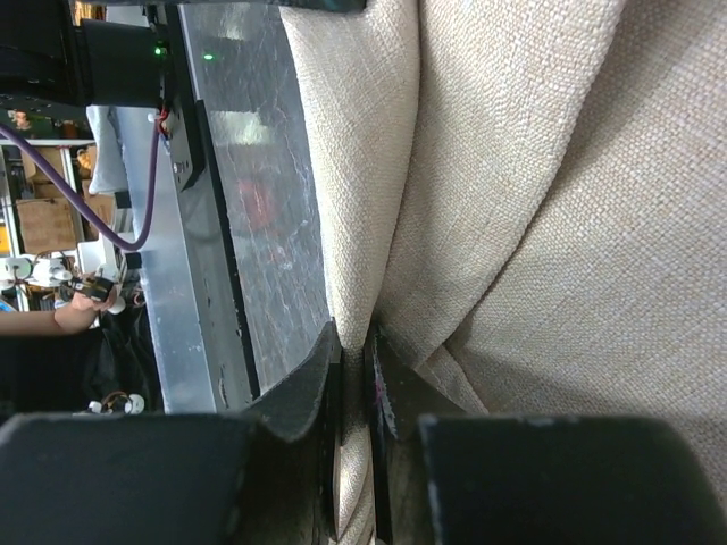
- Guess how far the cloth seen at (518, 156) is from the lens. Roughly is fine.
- 98 mm
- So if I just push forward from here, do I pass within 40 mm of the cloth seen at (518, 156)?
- no
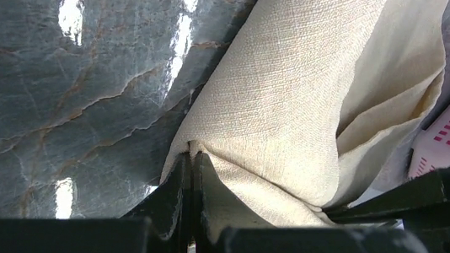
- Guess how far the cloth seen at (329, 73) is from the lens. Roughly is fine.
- 169 mm
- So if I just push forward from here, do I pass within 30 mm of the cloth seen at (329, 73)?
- no
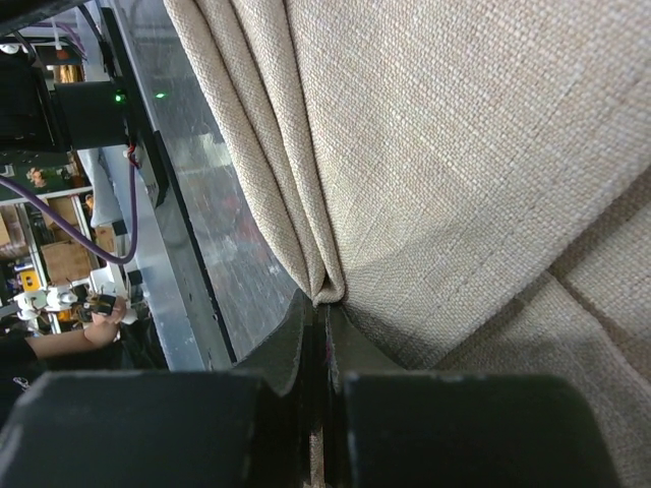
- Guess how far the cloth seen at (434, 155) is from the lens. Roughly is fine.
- 85 mm
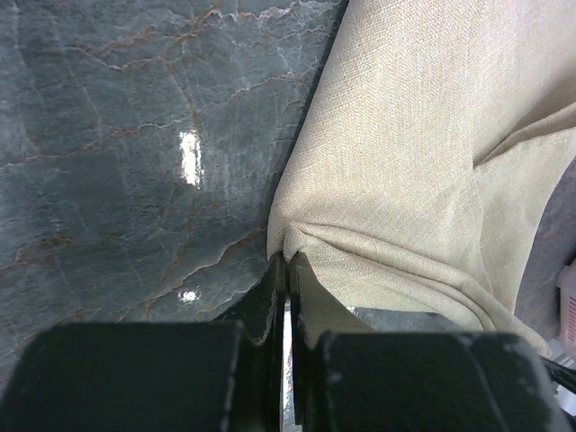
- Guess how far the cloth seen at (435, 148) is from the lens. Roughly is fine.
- 187 mm
